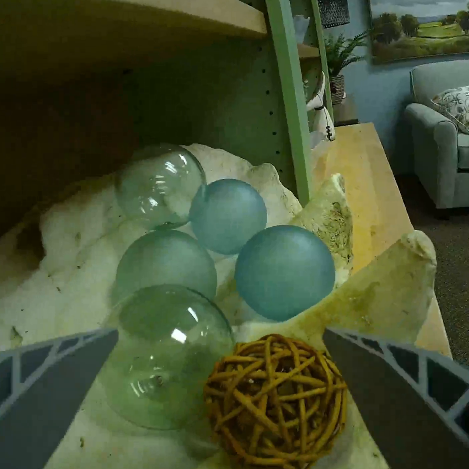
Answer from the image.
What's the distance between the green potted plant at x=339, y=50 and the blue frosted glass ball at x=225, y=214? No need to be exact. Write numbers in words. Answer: two hundred twelve centimetres
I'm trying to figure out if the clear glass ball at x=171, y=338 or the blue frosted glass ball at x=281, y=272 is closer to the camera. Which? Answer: the clear glass ball
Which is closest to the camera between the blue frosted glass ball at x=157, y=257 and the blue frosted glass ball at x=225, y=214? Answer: the blue frosted glass ball at x=157, y=257
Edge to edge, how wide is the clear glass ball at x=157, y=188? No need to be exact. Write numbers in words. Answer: eight centimetres
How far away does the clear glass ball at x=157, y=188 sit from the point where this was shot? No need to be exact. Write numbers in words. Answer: thirty-three centimetres
